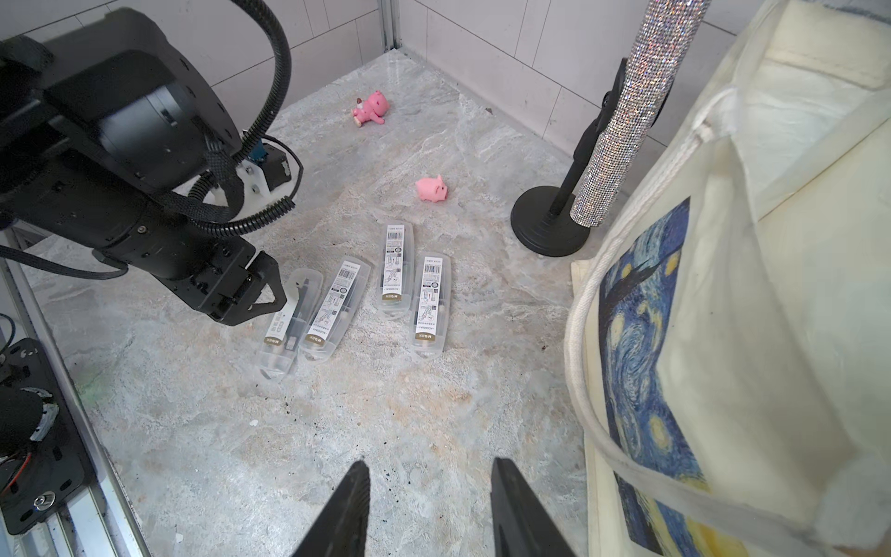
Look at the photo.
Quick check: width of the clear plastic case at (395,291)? 4.7 centimeters.
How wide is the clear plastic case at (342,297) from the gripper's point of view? 4.4 centimeters.
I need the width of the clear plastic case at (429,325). 4.8 centimeters.
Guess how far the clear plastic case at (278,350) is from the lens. 38.8 centimeters.
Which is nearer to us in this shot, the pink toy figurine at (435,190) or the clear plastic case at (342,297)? The clear plastic case.
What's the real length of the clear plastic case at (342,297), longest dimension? 14.0 centimeters.
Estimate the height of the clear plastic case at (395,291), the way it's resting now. 1.7 centimeters.
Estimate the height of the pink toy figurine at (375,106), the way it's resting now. 3.9 centimeters.
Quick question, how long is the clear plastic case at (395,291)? 13.7 centimeters.
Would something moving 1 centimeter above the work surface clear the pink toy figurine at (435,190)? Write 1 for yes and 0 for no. 0
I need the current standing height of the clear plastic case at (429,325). 1.6 centimeters.
